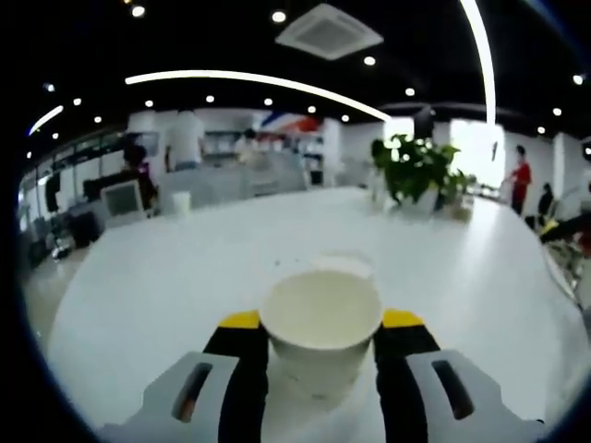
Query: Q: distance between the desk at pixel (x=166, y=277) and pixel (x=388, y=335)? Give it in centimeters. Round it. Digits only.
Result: 34
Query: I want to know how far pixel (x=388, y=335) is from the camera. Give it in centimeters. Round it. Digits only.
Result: 8
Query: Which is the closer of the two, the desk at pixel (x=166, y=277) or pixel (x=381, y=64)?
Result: desk at pixel (x=166, y=277)
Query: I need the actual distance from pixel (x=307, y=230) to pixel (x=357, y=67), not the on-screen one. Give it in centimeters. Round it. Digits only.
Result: 385
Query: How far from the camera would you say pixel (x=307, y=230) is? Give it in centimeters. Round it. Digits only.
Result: 49
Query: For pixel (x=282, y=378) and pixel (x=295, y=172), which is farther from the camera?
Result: pixel (x=295, y=172)
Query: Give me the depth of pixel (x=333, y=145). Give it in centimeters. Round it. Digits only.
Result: 607
